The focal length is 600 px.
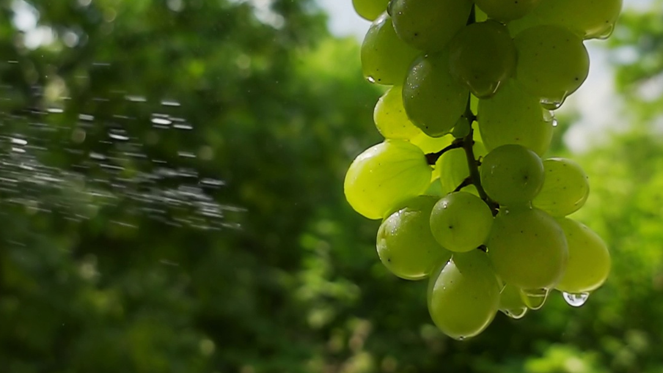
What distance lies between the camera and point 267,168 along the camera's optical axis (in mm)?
1031

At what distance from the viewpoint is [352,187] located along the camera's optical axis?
0.26m

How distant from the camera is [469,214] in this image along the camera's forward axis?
22cm

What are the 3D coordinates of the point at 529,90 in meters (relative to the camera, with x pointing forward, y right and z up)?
(0.24, 0.08, 0.04)

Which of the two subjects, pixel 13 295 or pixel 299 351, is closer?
pixel 13 295

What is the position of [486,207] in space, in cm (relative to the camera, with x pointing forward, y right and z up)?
(23, 6, -1)

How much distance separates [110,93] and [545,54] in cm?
59

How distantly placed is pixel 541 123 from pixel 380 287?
3.36 ft

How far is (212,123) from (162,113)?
182 millimetres

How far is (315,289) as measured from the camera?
48.7 inches

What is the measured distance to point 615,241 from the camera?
1.09 meters

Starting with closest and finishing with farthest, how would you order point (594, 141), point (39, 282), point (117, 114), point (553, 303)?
point (117, 114) → point (39, 282) → point (553, 303) → point (594, 141)

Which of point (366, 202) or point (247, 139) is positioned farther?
point (247, 139)

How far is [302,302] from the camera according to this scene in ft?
4.16

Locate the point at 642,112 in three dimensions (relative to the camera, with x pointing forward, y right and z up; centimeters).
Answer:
(123, 63, 15)

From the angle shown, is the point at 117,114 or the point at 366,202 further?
the point at 117,114

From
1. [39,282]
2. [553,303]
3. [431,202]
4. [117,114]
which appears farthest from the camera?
[553,303]

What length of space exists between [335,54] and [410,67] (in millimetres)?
1064

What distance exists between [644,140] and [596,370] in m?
0.53

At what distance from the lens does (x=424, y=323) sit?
1208mm

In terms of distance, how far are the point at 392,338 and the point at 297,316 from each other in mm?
206

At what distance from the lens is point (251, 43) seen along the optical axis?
3.39 feet

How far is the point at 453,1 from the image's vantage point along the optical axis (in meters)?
0.22
